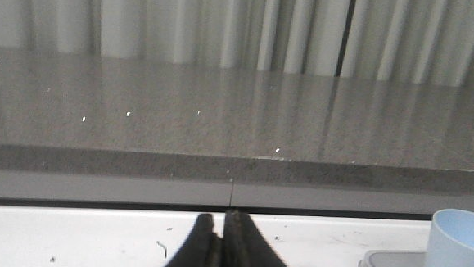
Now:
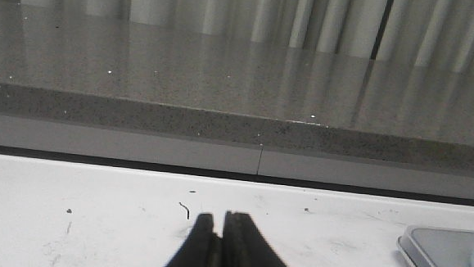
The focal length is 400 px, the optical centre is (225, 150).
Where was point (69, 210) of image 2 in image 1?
[52, 259]
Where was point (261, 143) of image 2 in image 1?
[231, 178]
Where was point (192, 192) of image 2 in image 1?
[169, 229]
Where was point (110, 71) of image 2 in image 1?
[84, 118]
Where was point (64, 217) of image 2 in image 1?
[48, 266]
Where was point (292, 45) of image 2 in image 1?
[260, 68]
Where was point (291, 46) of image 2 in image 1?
[259, 69]
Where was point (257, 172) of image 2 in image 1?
[230, 204]
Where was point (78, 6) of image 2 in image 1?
[50, 44]
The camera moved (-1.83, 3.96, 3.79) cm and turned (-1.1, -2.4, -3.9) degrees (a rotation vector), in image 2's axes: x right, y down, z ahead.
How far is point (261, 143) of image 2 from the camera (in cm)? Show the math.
In image 1: (231, 178)
Lens distortion: small
Without the rotation = (231, 178) rotated by (1.1, 2.4, 3.9) degrees = (246, 171)
Disparity in y = 171 - 143 = 28 px
Pixels from centre = 171 - 150 = 21 px
Depth = (focal length × move down - pixels from centre × move ahead) / disparity = (400 × 3.96 - 21 × 3.79) / 28 = (1584 - 79.59) / 28 = 1504.41 / 28 = 53.7 cm
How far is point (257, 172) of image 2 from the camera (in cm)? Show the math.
In image 1: (230, 204)
Lens distortion: small
Without the rotation = (230, 204) rotated by (1.1, 2.4, 3.9) degrees = (243, 197)
Disparity in y = 197 - 172 = 25 px
Pixels from centre = 197 - 150 = 47 px
Depth = (focal length × move down - pixels from centre × move ahead) / disparity = (400 × 3.96 - 47 × 3.79) / 25 = (1584 - 178.13) / 25 = 1405.87 / 25 = 56.2 cm
